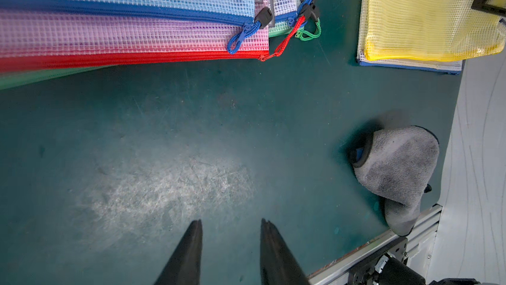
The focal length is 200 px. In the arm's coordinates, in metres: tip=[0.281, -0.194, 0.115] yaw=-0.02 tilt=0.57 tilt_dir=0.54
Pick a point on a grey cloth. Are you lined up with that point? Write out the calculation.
Grey cloth: pixel (396, 164)
Spot straight below the gripper: (181, 162)
Gap right in the picture ≈ 0.321 m
Gap up in the picture ≈ -0.050 m
Picture right, in the arm's axes = (cos(yaw), sin(yaw)) = (cos(-0.02), sin(-0.02)) = (1.000, -0.020)
Picture up, in the arm's axes = (-sin(yaw), cos(yaw)) = (0.020, 1.000)
Move = gap right × picture right + gap up × picture up = 0.321 × (1.000, -0.020) + (-0.050) × (0.020, 1.000) = (0.320, -0.056) m
Target = tip + move = (0.281, -0.194) + (0.320, -0.056) = (0.601, -0.250) m
Distance to move = √(0.320² + (-0.056)²) = 0.325 m
Lined up (within 0.02 m)? 0.325 ≥ 0.02, so no
